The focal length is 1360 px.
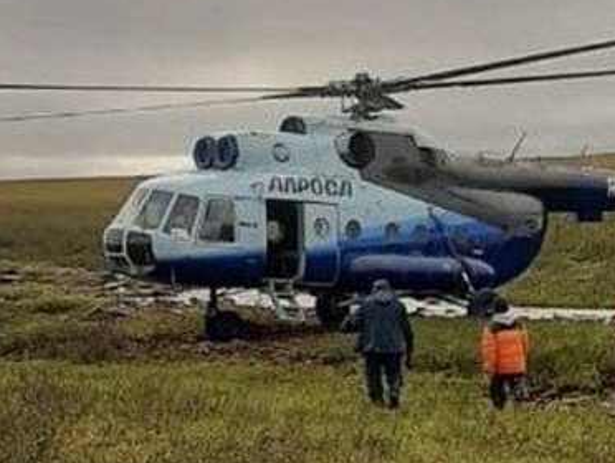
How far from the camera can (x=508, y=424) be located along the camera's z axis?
14.8 m

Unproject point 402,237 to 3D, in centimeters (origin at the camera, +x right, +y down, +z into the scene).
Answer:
(177, 11, 2539)

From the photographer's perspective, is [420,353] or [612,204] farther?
[612,204]

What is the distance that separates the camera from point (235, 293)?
4100 centimetres

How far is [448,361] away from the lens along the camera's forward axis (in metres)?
22.0

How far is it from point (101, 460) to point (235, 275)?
12.1 m

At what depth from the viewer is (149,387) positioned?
57.3ft

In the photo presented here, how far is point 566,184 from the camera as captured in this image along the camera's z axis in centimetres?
2719

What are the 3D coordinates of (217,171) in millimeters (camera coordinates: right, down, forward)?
(-1620, -1088, 24568)

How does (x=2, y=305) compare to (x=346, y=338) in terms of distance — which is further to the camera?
(x=2, y=305)

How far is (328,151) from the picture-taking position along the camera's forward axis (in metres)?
25.1

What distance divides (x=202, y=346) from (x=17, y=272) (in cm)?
2766

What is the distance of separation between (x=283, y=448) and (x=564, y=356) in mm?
9960

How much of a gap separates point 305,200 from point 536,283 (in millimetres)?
19010

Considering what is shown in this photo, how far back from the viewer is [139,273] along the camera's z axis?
2373 cm

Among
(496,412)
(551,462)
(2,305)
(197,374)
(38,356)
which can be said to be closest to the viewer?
(551,462)

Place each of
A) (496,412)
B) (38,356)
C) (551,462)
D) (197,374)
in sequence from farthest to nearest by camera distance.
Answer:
(38,356) → (197,374) → (496,412) → (551,462)

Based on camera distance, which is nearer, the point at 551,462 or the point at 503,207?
the point at 551,462

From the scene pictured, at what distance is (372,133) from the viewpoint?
25.4 metres

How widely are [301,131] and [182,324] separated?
15.8 feet

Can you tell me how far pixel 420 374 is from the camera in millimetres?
20784

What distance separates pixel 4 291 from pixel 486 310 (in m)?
17.8

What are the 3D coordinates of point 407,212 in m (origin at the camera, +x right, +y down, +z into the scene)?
(1.87, -0.35, 25.39)
